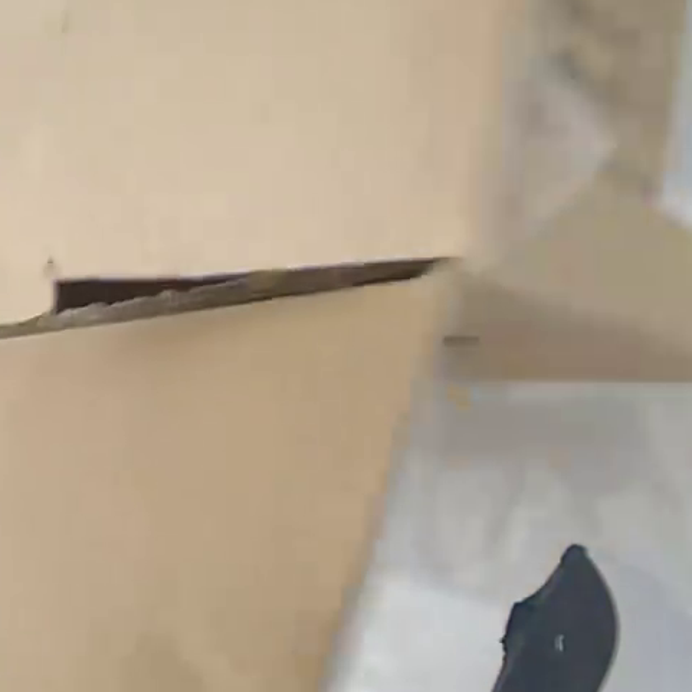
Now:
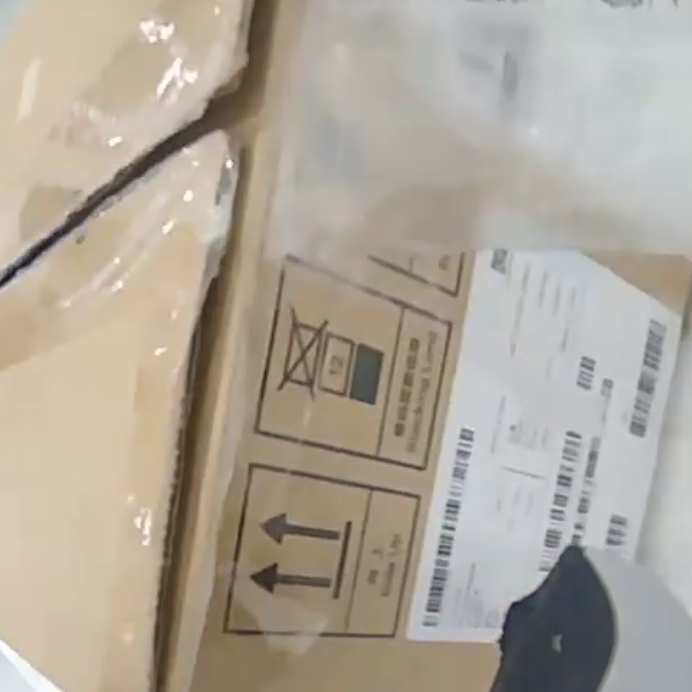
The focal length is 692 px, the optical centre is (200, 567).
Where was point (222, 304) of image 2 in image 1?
moved
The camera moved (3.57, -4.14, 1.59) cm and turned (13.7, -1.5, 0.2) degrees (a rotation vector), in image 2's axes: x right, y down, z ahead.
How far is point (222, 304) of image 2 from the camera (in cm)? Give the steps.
Match in image 1: it moved, so can't triangulate
Depth by eye: about 12.2 cm
